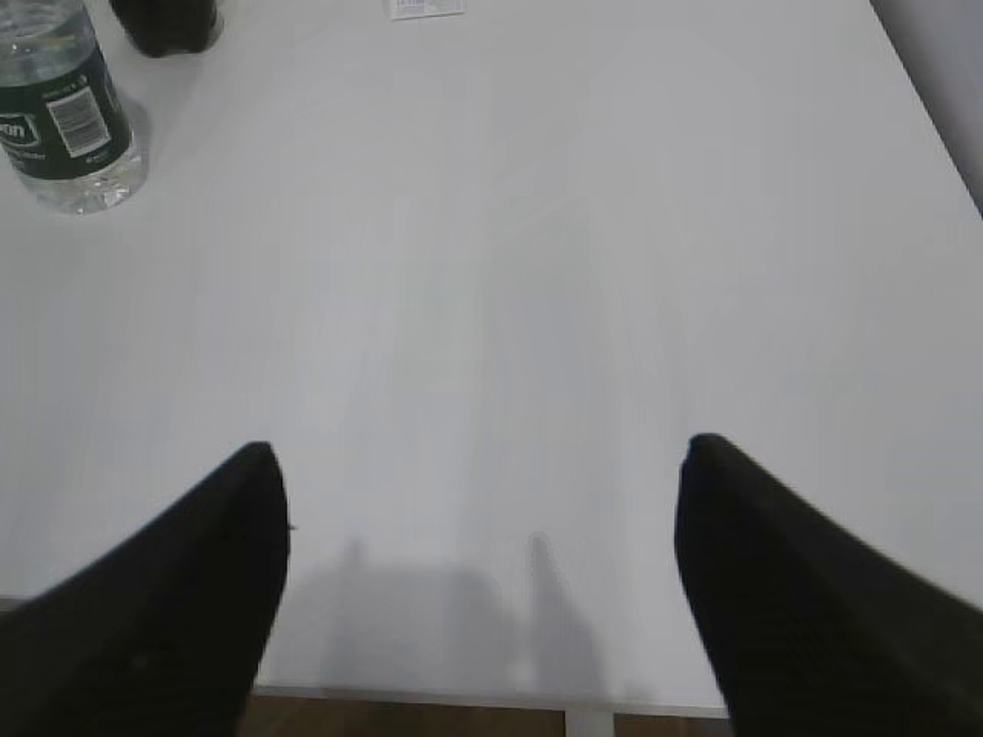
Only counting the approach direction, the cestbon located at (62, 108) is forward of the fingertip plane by 9 inches.
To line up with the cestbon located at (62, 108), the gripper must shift left.
